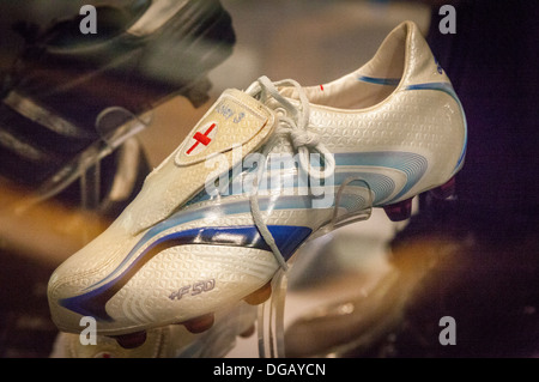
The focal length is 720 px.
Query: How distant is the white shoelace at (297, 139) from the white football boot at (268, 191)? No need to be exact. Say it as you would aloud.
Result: Four centimetres.
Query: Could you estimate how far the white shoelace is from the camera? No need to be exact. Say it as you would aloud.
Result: Forty-three centimetres.
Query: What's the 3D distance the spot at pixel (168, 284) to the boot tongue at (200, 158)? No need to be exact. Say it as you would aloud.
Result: Eight centimetres.
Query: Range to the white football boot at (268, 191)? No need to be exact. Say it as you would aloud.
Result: Forty-three centimetres.
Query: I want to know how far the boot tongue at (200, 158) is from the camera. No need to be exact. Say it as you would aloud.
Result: Forty-three centimetres.
